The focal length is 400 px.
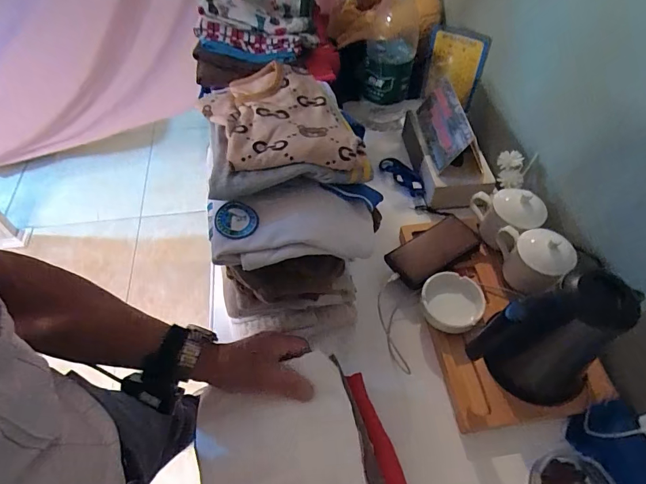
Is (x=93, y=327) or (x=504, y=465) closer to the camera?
(x=93, y=327)

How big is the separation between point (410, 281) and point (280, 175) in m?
0.322

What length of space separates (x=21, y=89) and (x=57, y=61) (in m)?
0.143

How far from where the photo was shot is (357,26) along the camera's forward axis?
3.310 ft

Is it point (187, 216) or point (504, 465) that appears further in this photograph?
point (187, 216)

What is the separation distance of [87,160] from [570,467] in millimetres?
2052

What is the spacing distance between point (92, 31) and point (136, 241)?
77.5 cm

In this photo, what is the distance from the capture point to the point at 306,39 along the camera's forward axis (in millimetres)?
822

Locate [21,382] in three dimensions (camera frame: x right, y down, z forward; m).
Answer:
(-0.193, 0.090, 0.257)

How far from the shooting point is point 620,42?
0.722m

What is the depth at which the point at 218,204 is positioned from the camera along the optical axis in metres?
0.486

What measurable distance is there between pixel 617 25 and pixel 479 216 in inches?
15.83

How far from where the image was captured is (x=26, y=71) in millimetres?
1165

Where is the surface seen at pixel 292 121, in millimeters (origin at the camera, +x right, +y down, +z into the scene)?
(-40, -159, 526)

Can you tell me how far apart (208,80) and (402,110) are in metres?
0.465

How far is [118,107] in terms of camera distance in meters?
1.272

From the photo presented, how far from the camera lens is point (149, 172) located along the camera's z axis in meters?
1.918

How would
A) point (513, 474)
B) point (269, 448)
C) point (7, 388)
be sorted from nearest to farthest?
point (7, 388), point (269, 448), point (513, 474)

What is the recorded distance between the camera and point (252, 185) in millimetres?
488

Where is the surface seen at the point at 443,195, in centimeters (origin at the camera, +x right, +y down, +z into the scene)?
(23.8, -9.3, 79.8)

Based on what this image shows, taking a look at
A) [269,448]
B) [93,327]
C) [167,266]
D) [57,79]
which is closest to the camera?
[93,327]

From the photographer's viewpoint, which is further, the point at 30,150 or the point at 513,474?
the point at 30,150

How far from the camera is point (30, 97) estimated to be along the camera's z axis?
120.5 centimetres
